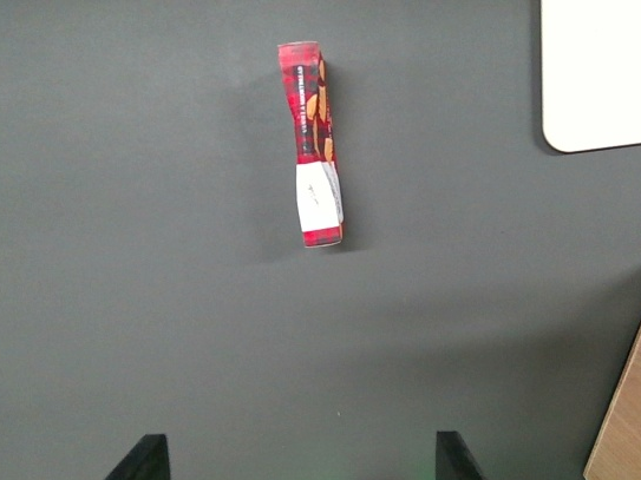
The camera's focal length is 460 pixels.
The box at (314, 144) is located 14.9 inches from the end effector's fingertips.
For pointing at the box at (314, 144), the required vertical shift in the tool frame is up.
